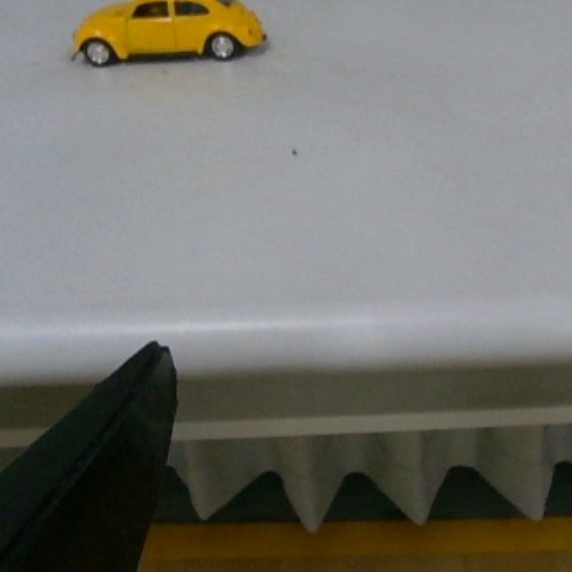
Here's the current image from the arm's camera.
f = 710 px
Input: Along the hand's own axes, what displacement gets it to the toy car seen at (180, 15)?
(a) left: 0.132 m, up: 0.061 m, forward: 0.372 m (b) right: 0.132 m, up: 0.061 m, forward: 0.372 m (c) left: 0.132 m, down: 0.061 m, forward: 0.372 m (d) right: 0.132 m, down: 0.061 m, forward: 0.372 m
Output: c
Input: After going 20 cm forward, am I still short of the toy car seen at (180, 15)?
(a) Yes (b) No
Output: a
